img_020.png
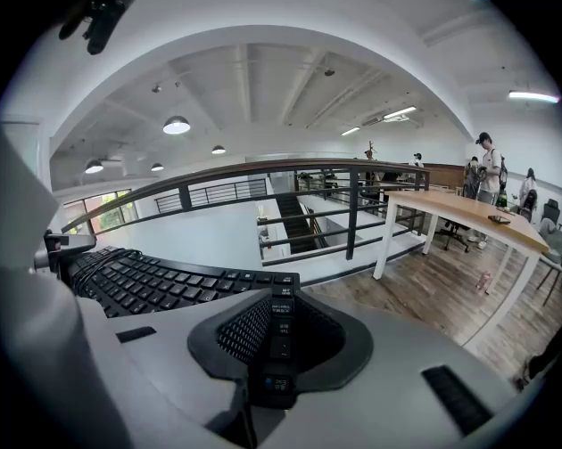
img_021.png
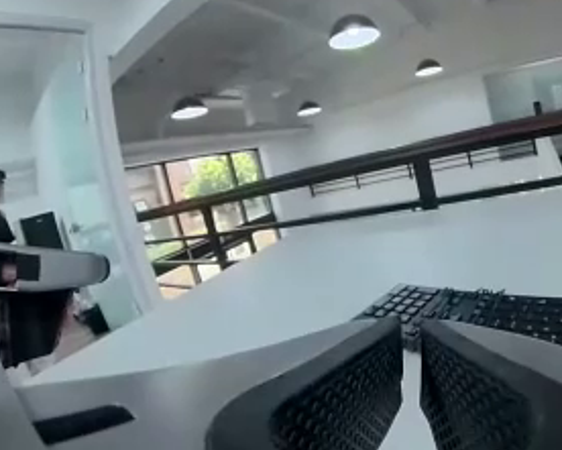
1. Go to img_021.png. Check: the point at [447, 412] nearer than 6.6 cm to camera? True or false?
false
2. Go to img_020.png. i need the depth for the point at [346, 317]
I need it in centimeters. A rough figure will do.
Estimated at 6 cm.
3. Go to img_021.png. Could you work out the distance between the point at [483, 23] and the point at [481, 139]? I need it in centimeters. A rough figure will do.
Around 545 cm, point to point.
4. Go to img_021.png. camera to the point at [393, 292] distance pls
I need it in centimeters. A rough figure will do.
Approximately 47 cm.
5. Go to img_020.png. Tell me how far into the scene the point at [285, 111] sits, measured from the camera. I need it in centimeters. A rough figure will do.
Roughly 409 cm from the viewpoint.
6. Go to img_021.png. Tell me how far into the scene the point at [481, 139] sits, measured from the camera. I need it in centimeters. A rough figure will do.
It's roughly 85 cm from the lens.
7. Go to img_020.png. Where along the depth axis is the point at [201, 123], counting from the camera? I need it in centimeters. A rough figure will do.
The camera is 380 cm from the point at [201, 123].
